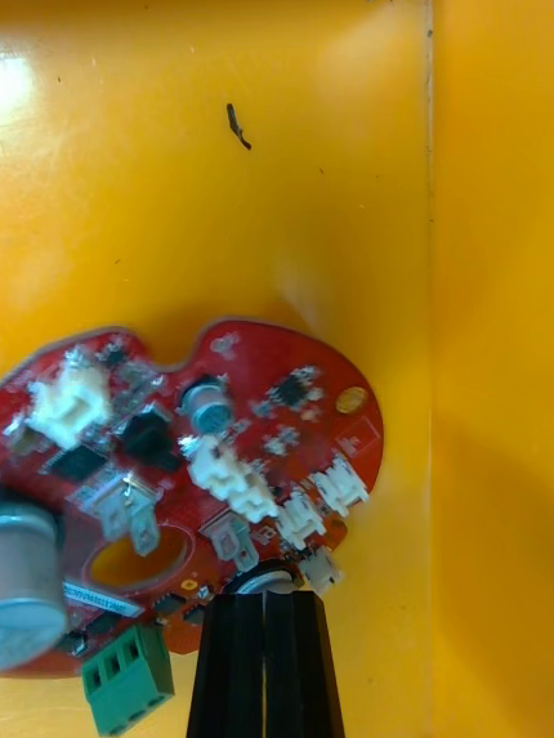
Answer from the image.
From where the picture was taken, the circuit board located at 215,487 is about 8.7 cm away.
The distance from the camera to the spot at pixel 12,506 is 7.9 cm.
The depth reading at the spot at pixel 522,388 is 8.9 cm.
